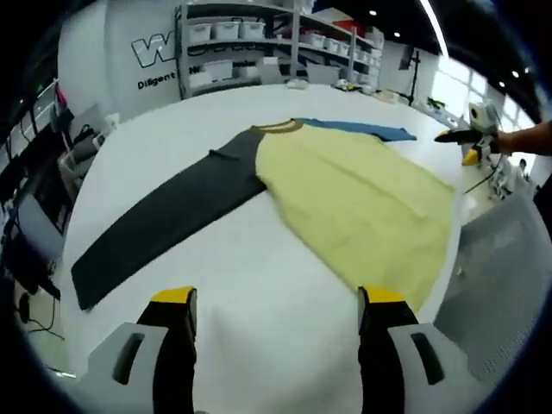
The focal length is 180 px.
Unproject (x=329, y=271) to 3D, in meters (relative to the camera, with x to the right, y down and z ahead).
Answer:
(0.048, 0.062, 0.165)

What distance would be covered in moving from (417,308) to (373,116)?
2.397 feet

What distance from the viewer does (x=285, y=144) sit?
33.5 cm

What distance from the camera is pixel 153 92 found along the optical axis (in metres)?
1.603

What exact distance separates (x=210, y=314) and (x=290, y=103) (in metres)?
0.698

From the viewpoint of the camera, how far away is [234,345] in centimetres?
11.2

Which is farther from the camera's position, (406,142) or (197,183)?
(406,142)

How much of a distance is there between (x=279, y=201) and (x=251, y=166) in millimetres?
89

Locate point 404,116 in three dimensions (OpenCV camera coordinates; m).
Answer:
(0.705, -0.509, 0.769)

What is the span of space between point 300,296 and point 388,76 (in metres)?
5.669

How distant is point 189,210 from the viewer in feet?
0.694

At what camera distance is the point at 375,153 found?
0.348m

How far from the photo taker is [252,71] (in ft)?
6.041

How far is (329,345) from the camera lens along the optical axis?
4.47 inches

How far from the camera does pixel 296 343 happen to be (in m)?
0.116

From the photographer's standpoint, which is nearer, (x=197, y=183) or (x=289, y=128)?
(x=197, y=183)

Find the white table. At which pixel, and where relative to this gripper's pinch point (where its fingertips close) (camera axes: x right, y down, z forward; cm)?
[258, 285], offset (-1.7, 2.0, 2.9)

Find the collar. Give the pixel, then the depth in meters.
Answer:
(277, 128), 0.394 meters

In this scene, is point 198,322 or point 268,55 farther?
point 268,55
